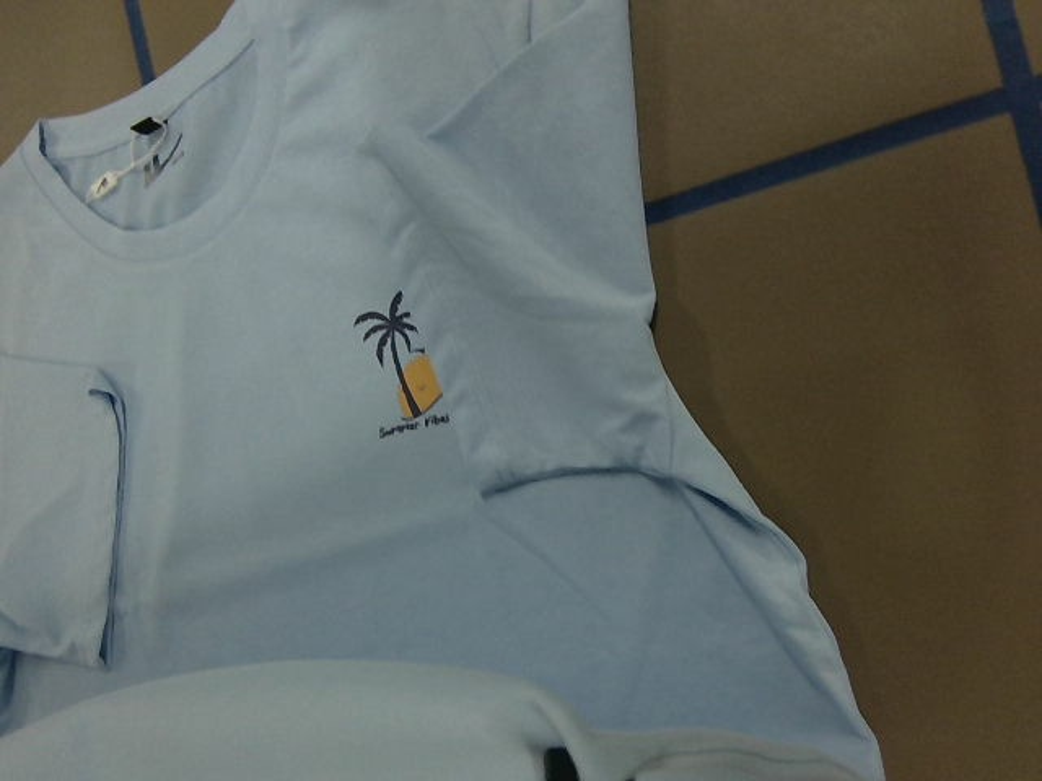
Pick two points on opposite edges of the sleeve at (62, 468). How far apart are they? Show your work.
Physical span ≈ 18.1 cm
Opposite edges: (62, 365), (62, 659)
Span in pixels = 659 − 365 = 294 px
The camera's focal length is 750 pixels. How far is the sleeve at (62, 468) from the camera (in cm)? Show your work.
Distance from the camera = focal length × physical span / span in pixels = 750 × 18.1 / 294 = 46.2 cm
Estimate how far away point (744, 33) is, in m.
0.313
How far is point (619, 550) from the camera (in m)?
0.340
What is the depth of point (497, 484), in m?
0.358
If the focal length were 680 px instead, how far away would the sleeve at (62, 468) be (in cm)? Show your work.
Distance from the camera = focal length × physical span / span in pixels = 680 × 18.1 / 294 = 41.9 cm
